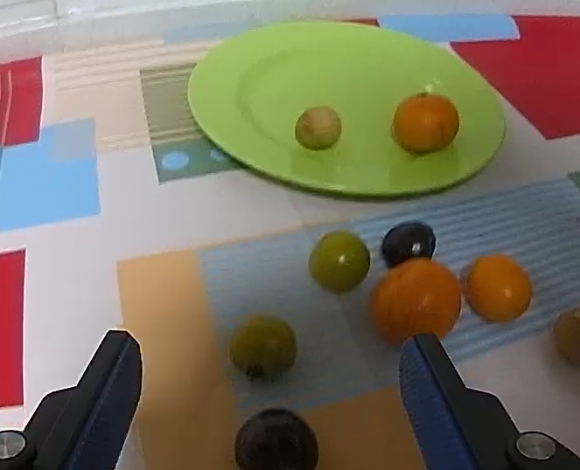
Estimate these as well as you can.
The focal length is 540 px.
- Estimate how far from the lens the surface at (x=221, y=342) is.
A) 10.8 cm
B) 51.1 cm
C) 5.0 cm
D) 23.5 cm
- D
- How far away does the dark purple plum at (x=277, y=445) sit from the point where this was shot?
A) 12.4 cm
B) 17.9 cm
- B
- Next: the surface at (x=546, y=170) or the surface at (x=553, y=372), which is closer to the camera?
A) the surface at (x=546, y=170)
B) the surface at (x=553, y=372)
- B
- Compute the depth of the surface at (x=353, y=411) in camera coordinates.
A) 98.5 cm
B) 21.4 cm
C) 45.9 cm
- B
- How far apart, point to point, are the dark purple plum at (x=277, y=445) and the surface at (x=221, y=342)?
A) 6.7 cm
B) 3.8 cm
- A
